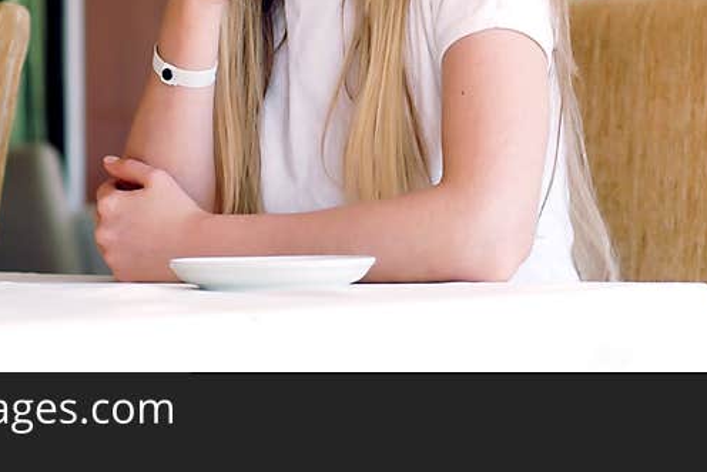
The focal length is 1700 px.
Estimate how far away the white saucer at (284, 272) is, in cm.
103.4
